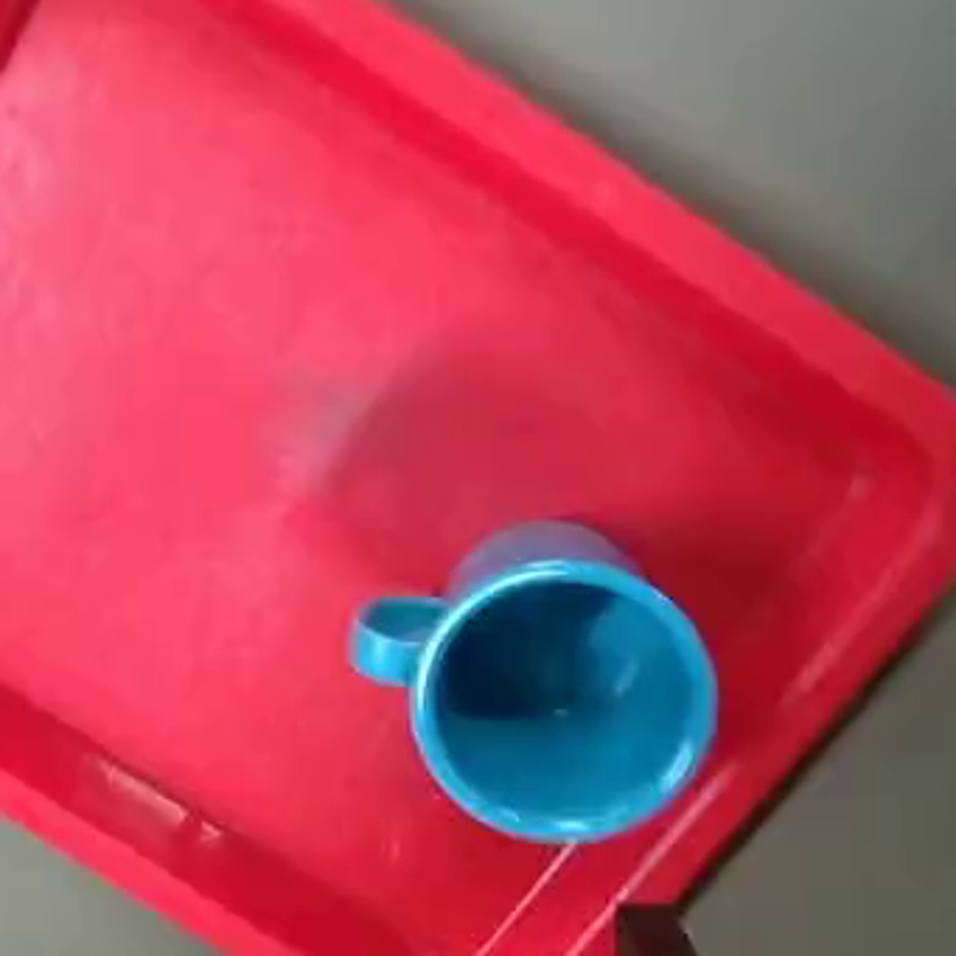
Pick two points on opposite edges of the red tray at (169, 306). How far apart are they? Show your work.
Physical size ~ 26.1 cm
Opposite edges: (31, 828), (520, 103)
Apparent size = sqrt((520 - 31)**2 + (828 - 103)**2) = 874 px
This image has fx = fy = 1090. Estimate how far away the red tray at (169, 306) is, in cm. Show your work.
Distance = focal length * physical size / apparent size = 1090 * 26.1 / 874 = 32.6 cm
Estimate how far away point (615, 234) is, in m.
0.281
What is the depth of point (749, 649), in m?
0.331
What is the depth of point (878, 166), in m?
0.297
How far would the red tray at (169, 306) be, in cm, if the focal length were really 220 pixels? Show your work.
Distance = focal length * physical size / apparent size = 220 * 26.1 / 874 = 6.6 cm
